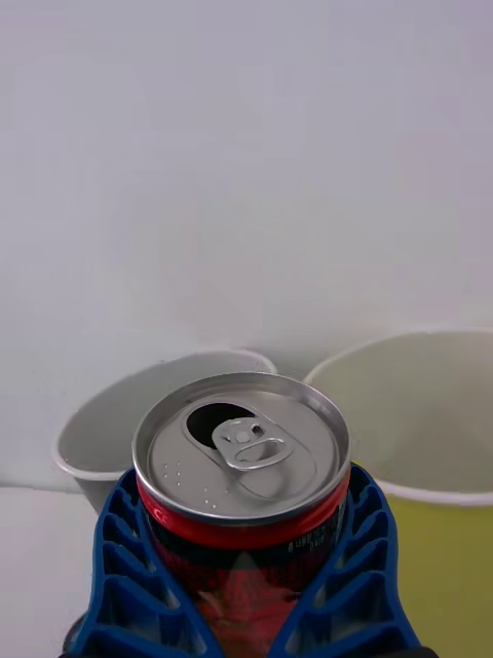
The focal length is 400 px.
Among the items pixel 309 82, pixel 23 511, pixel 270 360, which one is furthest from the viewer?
pixel 23 511

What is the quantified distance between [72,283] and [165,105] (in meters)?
0.234

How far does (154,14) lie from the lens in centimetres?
32.1

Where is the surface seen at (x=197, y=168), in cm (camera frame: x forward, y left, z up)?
(36.1, 4.3, 14.6)

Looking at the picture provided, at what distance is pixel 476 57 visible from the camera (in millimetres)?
264

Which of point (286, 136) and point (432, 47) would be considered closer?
point (432, 47)

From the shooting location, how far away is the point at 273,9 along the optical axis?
0.292 meters

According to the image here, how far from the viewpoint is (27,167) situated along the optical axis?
1.421 feet

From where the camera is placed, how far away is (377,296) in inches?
13.78

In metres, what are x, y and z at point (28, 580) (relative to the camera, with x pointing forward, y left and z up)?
(0.517, 0.281, -0.325)

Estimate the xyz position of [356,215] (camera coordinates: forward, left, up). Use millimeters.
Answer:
(330, -92, 94)

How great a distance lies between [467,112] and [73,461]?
404 millimetres

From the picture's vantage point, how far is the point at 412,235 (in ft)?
1.052

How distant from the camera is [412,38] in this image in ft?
0.890

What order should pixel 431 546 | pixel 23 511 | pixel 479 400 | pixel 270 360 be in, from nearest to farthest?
1. pixel 431 546
2. pixel 479 400
3. pixel 270 360
4. pixel 23 511

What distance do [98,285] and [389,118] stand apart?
33.8 centimetres

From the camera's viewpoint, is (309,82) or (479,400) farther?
(479,400)

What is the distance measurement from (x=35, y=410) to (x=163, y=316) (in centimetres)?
31.5

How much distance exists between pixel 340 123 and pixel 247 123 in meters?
0.076

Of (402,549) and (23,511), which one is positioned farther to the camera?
(23,511)

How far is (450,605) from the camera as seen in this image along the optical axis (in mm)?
233

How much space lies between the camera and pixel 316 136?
31.7cm
